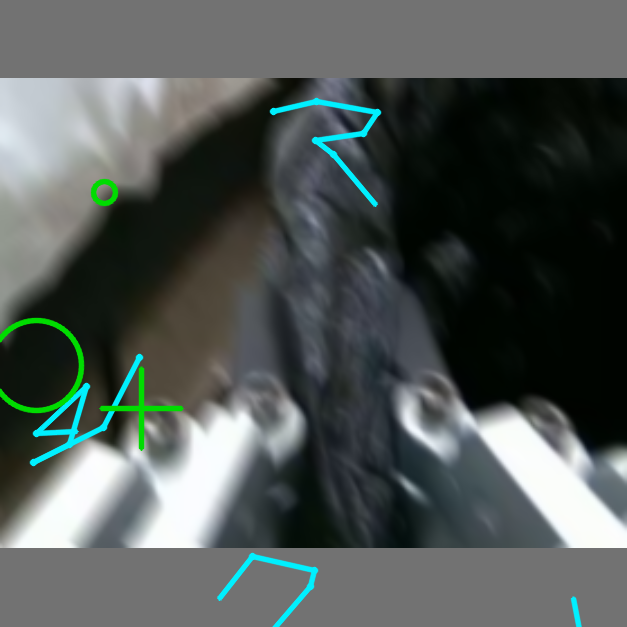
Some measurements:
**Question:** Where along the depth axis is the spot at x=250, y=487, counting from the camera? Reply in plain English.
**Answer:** Around 83 mm.

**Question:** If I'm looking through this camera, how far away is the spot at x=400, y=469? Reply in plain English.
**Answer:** I'd say 96 mm.

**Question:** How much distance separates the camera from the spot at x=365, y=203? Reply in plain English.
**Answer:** That's 111 mm.

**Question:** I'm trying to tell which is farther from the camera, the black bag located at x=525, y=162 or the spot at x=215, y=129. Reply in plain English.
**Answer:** That's the spot at x=215, y=129.

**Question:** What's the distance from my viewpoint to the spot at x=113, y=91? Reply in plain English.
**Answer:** Roughly 411 mm.

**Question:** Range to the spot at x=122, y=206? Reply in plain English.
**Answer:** Depth: 557 mm.

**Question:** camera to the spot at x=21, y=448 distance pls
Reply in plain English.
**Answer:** Estimated at 696 mm.

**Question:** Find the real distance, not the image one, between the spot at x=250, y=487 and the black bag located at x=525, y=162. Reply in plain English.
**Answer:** It comes to 134 mm.

